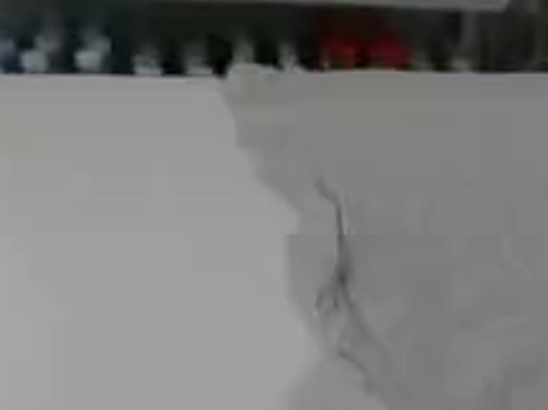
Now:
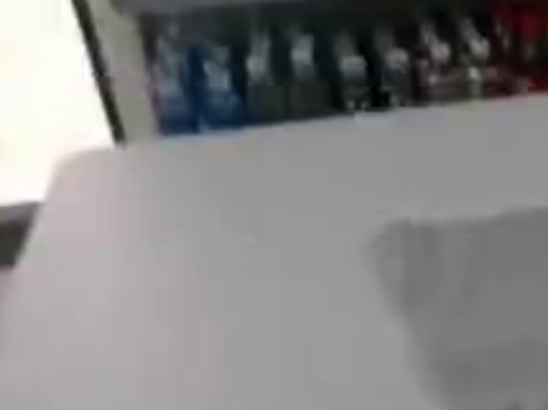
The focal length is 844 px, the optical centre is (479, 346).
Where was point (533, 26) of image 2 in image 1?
[360, 57]
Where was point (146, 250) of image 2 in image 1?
out of view
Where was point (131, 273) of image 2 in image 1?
out of view
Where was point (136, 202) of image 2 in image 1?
out of view
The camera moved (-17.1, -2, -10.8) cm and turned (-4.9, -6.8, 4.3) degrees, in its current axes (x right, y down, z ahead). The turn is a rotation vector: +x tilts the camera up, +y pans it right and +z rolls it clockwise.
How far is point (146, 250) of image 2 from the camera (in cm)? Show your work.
In image 1: out of view, so can't triangulate
Depth by eye ≈ 49.7 cm
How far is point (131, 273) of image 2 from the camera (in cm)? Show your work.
In image 1: out of view, so can't triangulate
Depth by eye ≈ 48.0 cm
